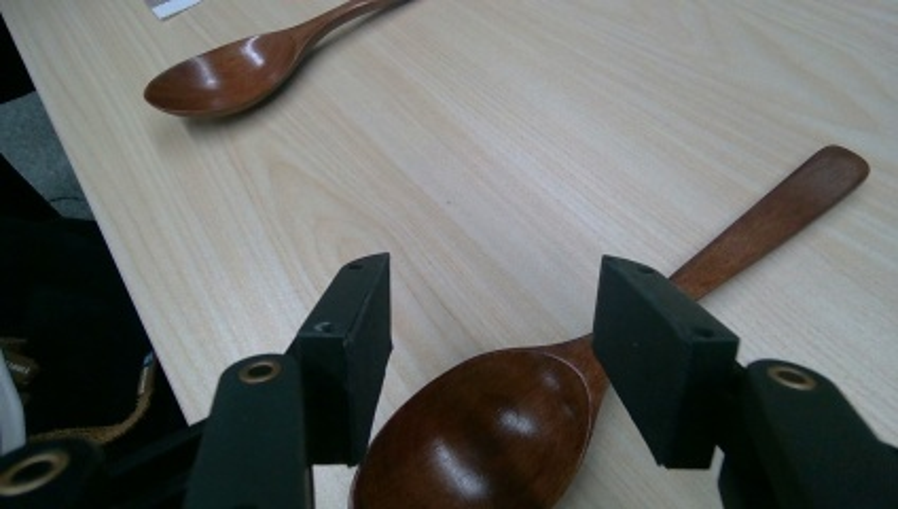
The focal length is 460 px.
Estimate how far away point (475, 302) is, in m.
0.146
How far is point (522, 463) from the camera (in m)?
0.113
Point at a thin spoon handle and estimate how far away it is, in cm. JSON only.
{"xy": [827, 177], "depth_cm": 14.4}
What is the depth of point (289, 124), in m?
0.195
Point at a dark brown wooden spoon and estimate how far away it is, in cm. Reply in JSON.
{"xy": [481, 444], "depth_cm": 11.5}
